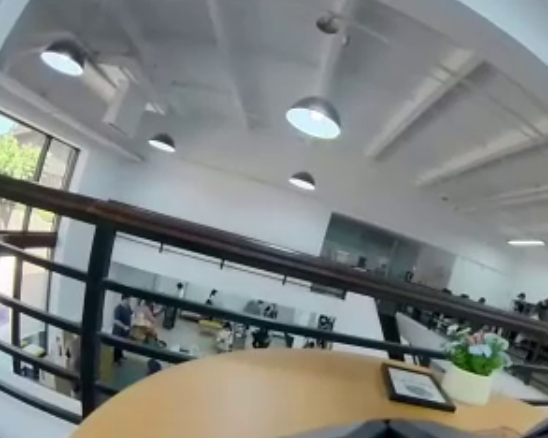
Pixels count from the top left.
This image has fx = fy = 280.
the spot at (214, 335) distance from viewpoint: 551 centimeters
the spot at (195, 272) distance from viewpoint: 584 centimeters
the spot at (472, 390) distance from viewpoint: 44 centimeters
the spot at (270, 221) distance from viewpoint: 605 centimeters
the spot at (302, 150) distance from viewpoint: 607 centimeters
the spot at (466, 225) distance from viewpoint: 516 centimeters
sensor-to-spot at (277, 371) distance: 52 centimeters
